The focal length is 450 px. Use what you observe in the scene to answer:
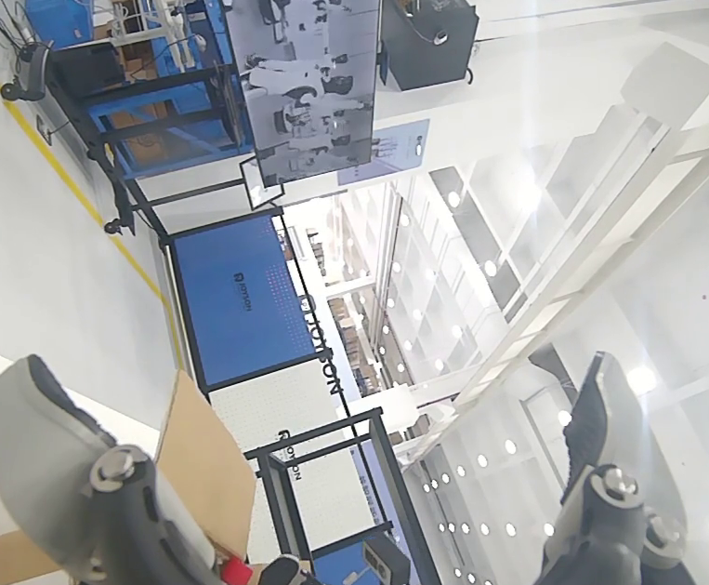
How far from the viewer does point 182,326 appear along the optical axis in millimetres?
3685

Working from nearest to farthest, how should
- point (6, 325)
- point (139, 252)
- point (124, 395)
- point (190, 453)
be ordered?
point (190, 453), point (6, 325), point (124, 395), point (139, 252)

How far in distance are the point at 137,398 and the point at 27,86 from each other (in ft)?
5.139

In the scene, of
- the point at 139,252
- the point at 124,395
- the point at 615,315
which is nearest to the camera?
the point at 124,395

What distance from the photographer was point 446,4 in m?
2.755

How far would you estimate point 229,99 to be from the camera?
2.845 m

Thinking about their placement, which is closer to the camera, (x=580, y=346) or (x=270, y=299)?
(x=270, y=299)

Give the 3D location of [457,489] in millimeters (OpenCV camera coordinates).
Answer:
(1414, 2698, 5809)

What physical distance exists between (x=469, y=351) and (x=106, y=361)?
177.29 inches

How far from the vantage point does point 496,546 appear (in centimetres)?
544.6

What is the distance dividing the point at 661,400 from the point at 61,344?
204.42 inches

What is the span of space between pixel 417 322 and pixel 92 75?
172.90 inches

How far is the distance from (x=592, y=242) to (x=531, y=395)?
2288 millimetres

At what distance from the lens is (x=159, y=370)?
9.708 feet

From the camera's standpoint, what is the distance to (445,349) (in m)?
5.934

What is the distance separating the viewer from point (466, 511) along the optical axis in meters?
5.673

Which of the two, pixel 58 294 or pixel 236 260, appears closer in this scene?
pixel 58 294

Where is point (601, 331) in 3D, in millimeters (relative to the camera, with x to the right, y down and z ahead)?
(2811, 432, 4874)

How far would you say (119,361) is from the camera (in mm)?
2397

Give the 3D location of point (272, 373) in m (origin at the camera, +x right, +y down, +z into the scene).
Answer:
(-0.636, 0.628, 3.455)

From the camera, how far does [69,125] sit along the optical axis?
2669mm

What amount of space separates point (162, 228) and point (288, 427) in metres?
2.006
